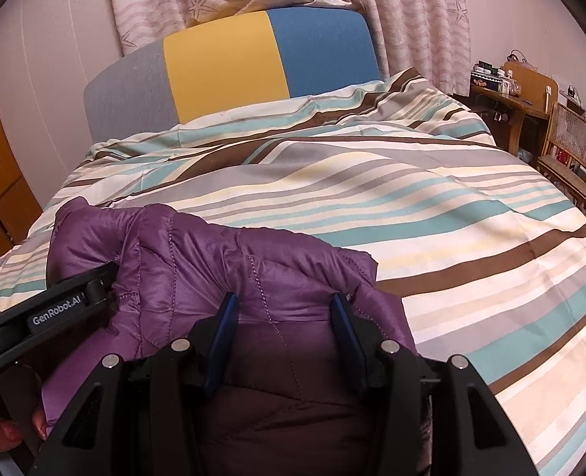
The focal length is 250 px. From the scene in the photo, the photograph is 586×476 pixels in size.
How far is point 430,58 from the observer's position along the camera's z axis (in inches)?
29.97

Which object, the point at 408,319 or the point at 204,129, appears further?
the point at 204,129

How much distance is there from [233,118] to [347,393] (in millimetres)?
764

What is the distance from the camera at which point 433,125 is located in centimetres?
49.8

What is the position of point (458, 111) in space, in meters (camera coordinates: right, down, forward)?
(0.435, -0.329, 0.469)

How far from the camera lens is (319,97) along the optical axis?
70.0 cm

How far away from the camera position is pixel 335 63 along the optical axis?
69.1cm

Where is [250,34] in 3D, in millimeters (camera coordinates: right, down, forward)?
(-131, -679, 594)

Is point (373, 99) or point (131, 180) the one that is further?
point (373, 99)

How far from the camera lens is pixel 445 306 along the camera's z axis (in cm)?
12.7

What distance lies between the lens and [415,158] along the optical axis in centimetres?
23.4

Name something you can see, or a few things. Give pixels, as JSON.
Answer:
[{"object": "wooden chair", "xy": [570, 154]}, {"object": "cluttered desk", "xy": [514, 94]}]

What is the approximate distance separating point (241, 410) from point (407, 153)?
0.276m

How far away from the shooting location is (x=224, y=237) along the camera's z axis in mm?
132

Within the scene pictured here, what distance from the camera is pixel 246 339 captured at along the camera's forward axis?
10.5 centimetres

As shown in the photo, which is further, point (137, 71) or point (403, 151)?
point (137, 71)

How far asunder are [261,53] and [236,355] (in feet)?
2.794

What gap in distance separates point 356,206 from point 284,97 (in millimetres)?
683
